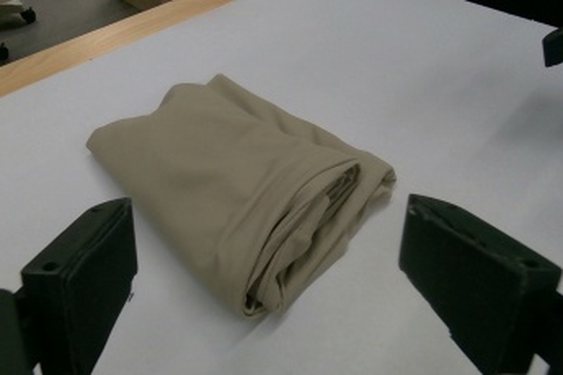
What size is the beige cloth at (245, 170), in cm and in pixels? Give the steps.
Actual size: about 16.6 cm
Edge pixels: (170, 91), (332, 262)
Apparent size = sqrt((332 - 170)^2 + (262 - 91)^2) = 236 px
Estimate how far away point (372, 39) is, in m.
0.372
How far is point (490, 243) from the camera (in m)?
0.070
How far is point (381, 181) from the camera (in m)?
0.231
